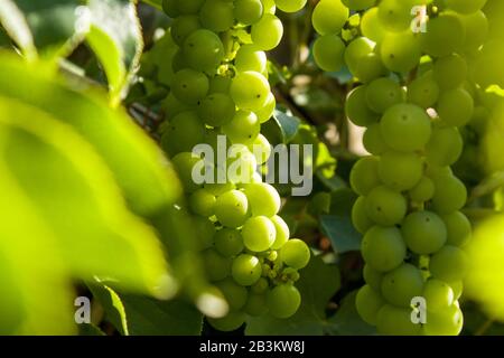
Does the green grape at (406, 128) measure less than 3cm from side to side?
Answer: Yes
